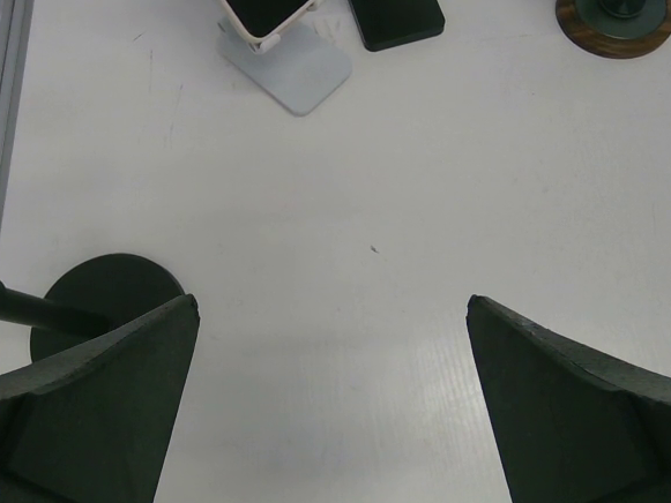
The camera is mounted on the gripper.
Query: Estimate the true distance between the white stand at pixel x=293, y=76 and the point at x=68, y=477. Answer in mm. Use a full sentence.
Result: The direct distance between the white stand at pixel x=293, y=76 and the point at x=68, y=477 works out to 346 millimeters.
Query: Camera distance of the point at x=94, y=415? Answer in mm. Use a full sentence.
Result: The camera is separated from the point at x=94, y=415 by 87 millimeters.
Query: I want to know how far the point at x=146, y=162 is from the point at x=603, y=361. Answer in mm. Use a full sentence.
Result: Measured in 3D, the distance from the point at x=146, y=162 to the point at x=603, y=361 is 357 millimeters.
